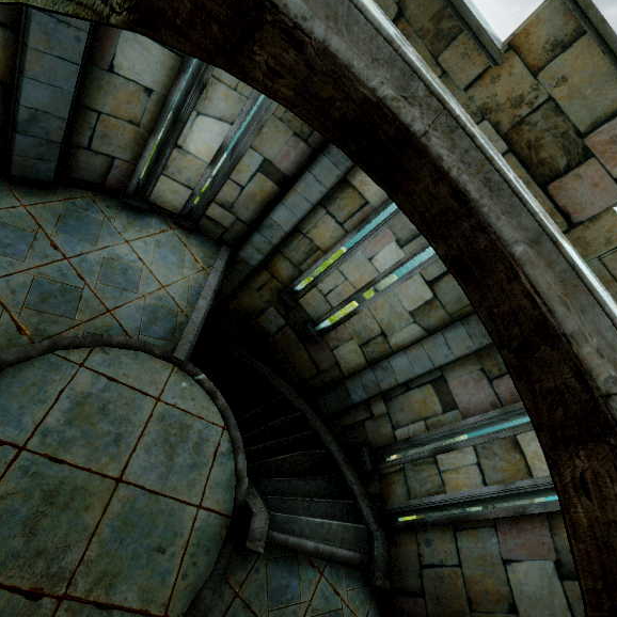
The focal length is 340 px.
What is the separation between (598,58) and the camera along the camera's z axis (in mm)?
3744

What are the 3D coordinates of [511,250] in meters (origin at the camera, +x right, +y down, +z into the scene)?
(1.37, -0.40, 2.31)

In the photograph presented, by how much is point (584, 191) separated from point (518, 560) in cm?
452

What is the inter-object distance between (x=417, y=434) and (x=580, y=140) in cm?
466

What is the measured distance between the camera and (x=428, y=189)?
247cm

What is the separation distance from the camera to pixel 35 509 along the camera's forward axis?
3346mm

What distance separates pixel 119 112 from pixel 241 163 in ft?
5.82

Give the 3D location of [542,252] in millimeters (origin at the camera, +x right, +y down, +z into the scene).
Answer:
(1564, -378, 2283)

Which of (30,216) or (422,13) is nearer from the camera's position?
(422,13)

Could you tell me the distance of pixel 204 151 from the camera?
17.3 ft

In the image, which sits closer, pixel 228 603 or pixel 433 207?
pixel 433 207

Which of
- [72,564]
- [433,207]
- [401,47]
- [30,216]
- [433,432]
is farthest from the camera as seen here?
[433,432]

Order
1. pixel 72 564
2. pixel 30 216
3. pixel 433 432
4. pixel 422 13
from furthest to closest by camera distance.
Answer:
pixel 433 432
pixel 30 216
pixel 422 13
pixel 72 564

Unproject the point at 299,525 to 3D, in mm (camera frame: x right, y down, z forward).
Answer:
(-130, 3080, 4928)

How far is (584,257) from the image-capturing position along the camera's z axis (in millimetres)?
4298

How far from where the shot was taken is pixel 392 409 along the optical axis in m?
6.20

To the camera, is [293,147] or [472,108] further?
[293,147]

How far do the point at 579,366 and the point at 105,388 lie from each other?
4714mm

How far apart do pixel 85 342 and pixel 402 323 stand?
479 centimetres

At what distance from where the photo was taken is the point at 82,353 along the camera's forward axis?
4.26 metres

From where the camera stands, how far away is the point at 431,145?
2.27 meters

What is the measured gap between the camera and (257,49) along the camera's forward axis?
1.81 meters

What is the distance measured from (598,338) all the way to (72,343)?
16.8 ft
